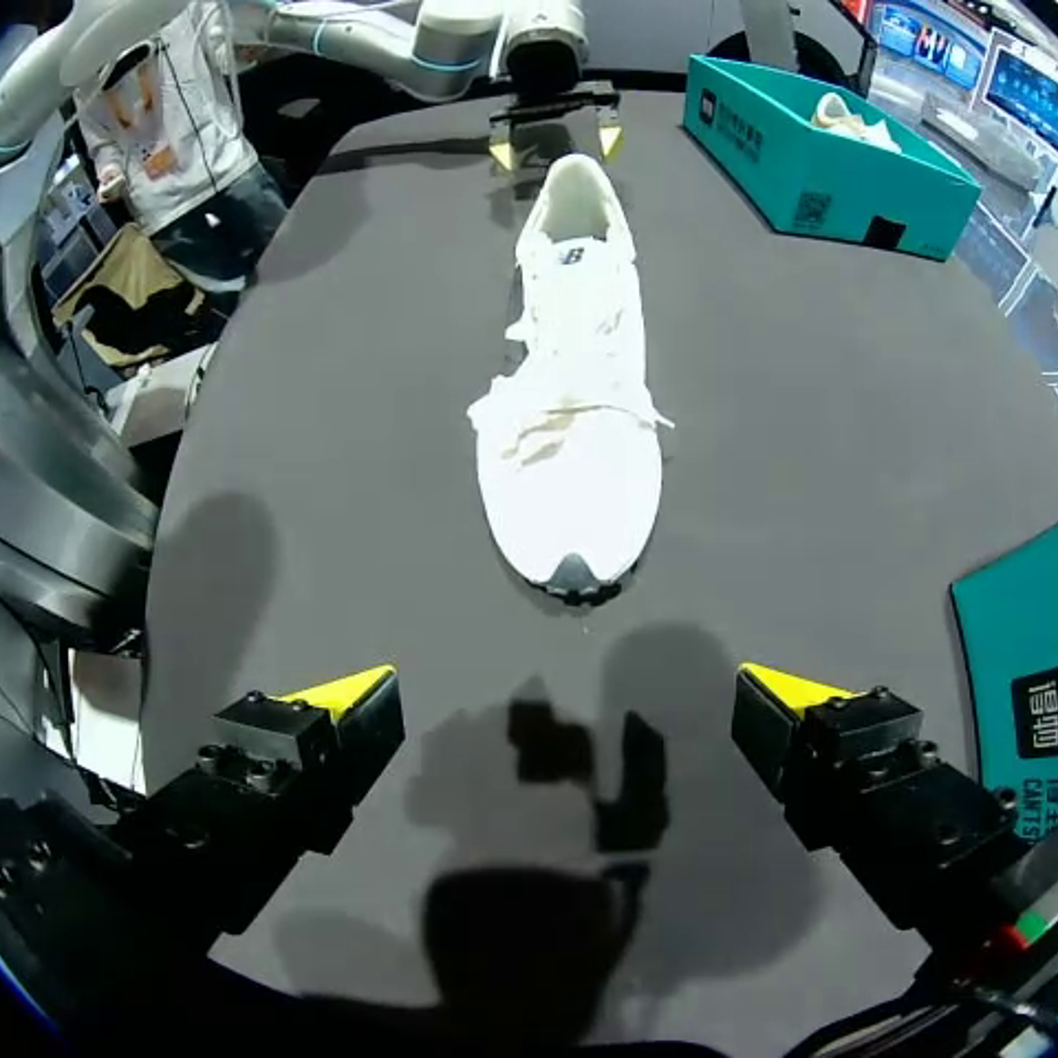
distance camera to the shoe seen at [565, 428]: 24 centimetres
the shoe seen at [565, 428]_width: 9 centimetres
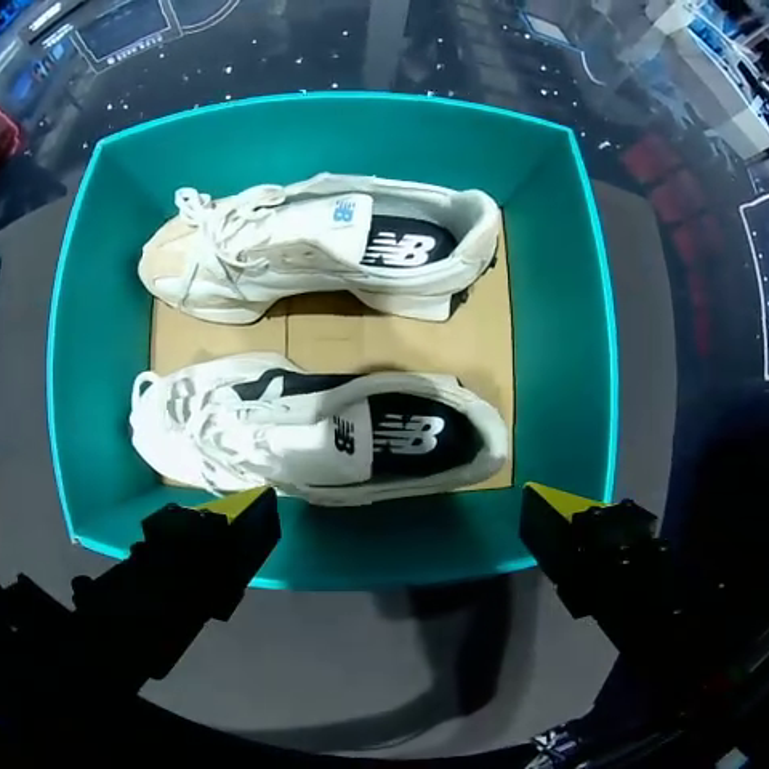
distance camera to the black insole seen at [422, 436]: 25 centimetres
